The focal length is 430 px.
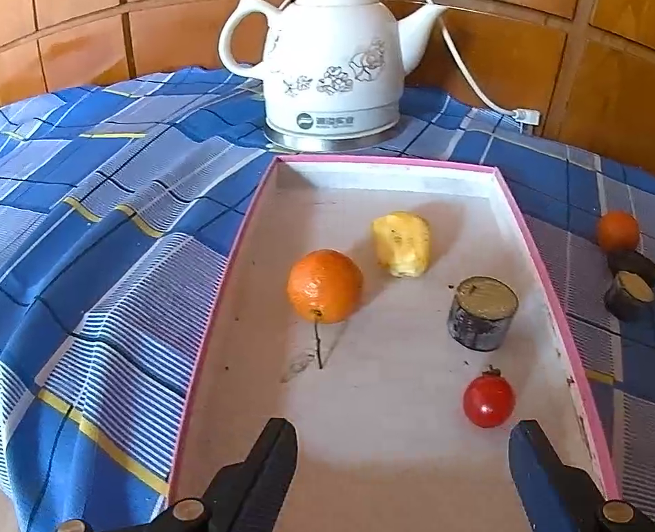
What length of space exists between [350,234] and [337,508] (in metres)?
0.19

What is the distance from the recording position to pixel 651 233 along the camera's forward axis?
1.093ft

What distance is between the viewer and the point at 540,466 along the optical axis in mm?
79

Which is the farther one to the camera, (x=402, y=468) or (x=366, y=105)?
(x=366, y=105)

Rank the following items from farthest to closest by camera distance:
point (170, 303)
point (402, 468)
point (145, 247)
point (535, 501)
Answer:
point (145, 247)
point (170, 303)
point (402, 468)
point (535, 501)

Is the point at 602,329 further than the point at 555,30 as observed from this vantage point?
No

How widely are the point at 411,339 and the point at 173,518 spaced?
0.602ft

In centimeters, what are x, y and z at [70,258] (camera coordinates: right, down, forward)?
(-19.6, -1.1, 27.9)

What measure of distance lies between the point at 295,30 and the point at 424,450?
1.231 ft

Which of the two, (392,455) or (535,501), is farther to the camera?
(392,455)

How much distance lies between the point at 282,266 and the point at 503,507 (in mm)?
201

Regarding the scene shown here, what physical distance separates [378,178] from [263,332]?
0.574 feet

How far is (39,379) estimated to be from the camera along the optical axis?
0.22 metres

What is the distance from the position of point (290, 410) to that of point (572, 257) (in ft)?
0.82

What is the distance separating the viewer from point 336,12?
0.35m

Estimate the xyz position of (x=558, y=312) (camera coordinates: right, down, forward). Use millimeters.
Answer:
(128, 24, 211)

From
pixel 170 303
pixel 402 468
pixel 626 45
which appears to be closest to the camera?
pixel 402 468

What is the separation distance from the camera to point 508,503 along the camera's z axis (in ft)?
0.52

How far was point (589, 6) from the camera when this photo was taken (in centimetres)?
37.7

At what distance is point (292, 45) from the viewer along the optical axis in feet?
1.22

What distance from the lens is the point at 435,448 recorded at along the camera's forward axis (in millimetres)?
184

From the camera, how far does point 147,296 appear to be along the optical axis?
0.25 metres

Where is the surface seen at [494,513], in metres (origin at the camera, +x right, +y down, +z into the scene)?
(0.072, 0.111, 0.156)
